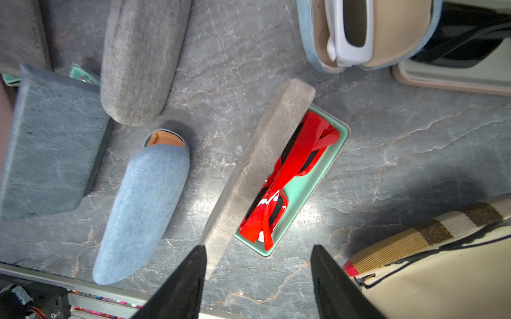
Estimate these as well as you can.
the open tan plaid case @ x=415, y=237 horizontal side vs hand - Right
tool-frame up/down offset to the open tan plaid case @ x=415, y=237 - 3 cm down
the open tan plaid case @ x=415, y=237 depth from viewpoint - 14 cm
